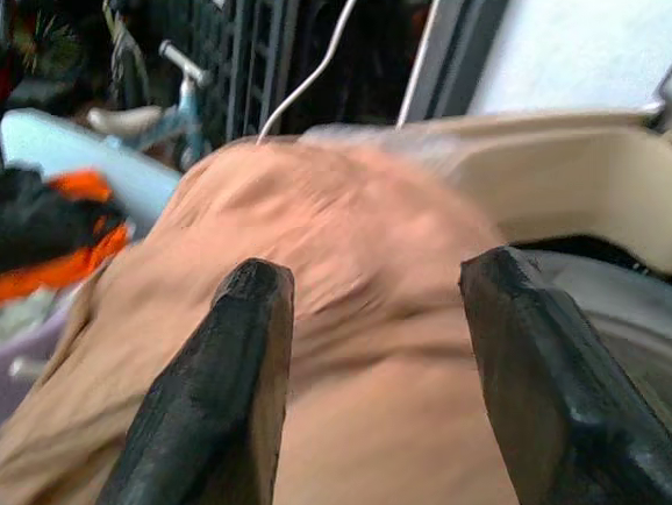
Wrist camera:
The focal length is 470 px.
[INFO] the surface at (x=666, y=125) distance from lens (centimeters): 36
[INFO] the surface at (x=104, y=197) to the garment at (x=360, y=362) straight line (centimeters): 54
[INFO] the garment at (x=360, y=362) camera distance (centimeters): 14
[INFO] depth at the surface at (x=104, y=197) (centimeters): 58
